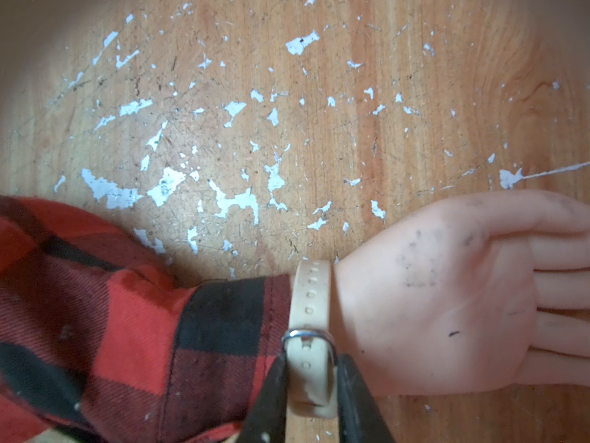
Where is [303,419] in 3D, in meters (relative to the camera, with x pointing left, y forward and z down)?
(-0.005, 0.147, 0.103)

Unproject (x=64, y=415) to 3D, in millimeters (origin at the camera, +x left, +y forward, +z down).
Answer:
(79, 96, 62)

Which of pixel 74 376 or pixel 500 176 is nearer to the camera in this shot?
pixel 74 376

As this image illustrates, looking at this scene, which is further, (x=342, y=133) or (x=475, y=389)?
(x=342, y=133)

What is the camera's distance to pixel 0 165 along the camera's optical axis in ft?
0.56

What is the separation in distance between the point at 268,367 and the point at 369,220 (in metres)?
0.09

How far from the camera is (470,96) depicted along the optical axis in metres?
0.15

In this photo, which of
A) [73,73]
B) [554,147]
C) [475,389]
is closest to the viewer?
[475,389]

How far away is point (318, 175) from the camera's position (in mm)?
153

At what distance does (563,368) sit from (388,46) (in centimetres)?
18.6

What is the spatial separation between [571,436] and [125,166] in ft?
0.95

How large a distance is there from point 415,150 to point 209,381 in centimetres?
14.5

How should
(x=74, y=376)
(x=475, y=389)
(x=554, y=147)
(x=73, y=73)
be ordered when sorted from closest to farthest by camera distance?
(x=74, y=376) < (x=475, y=389) < (x=554, y=147) < (x=73, y=73)

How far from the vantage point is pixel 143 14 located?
16.7 centimetres

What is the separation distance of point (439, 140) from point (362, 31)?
0.07 metres

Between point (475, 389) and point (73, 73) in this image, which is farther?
point (73, 73)

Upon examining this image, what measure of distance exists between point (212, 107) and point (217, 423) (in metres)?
0.15

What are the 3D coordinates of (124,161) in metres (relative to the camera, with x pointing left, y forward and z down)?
(0.100, 0.164, -0.033)

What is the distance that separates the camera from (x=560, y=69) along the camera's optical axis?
143mm

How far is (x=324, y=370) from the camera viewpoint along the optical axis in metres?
0.09

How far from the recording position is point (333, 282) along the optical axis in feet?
0.36

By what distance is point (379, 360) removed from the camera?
0.355 feet

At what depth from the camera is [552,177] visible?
0.461 feet
